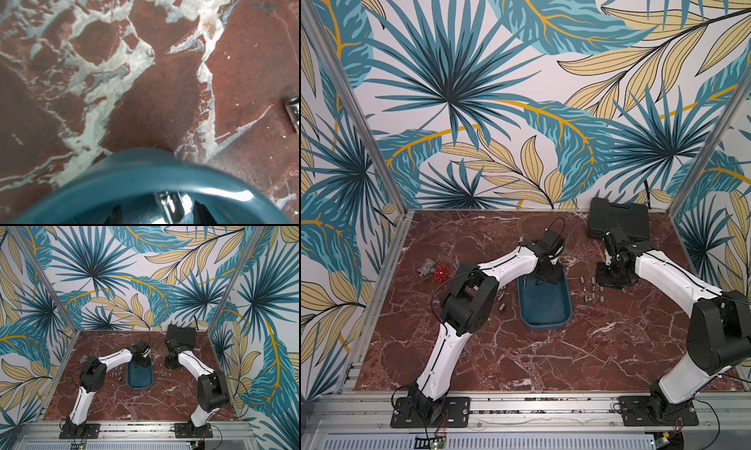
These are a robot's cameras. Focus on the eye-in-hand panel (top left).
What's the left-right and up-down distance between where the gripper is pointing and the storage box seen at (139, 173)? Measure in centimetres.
Left 0.5 cm and up 5.7 cm
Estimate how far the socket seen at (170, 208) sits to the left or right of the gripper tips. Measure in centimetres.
Right 0.6 cm
